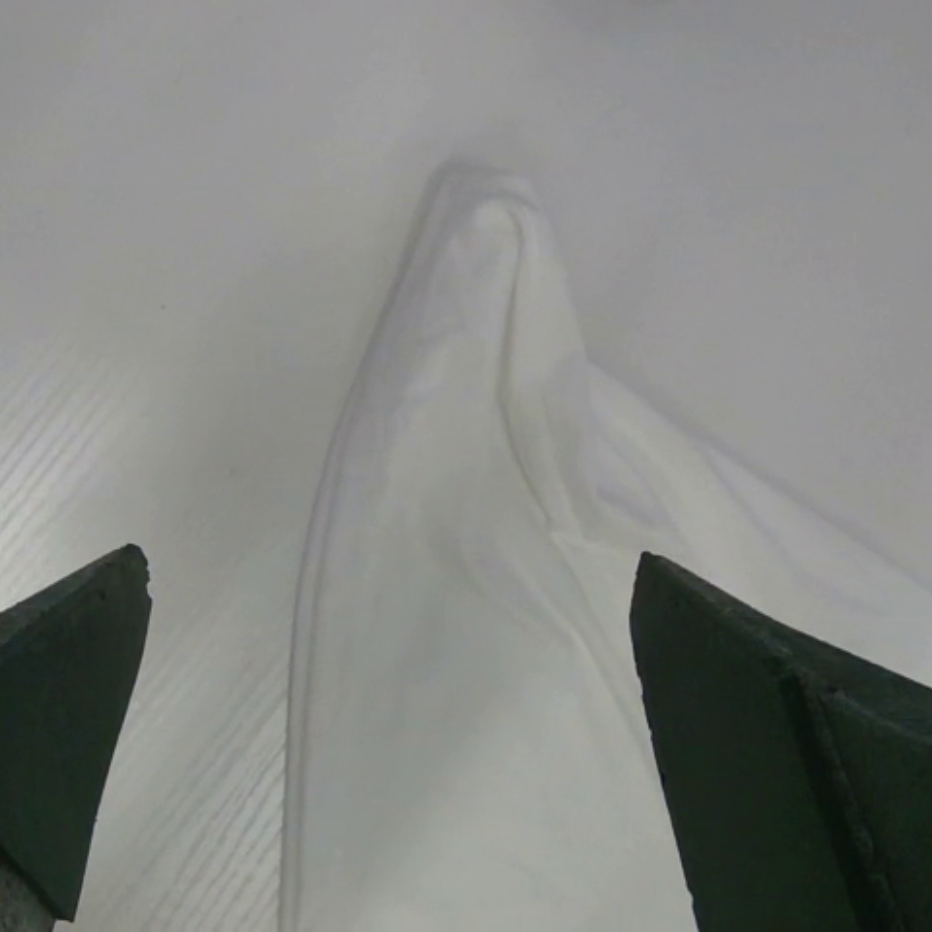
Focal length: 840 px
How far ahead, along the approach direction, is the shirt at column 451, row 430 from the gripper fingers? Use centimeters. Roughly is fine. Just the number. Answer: 13
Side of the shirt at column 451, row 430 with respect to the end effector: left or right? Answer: right
